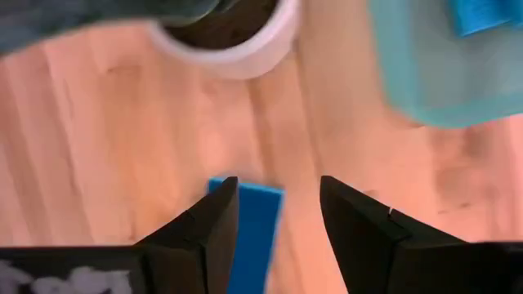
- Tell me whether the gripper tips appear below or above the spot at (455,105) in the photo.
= below
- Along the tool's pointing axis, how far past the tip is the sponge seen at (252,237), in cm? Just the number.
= 8.7
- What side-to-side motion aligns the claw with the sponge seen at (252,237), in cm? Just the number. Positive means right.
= -1.7
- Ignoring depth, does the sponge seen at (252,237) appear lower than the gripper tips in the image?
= yes
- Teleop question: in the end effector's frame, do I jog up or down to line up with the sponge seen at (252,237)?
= down
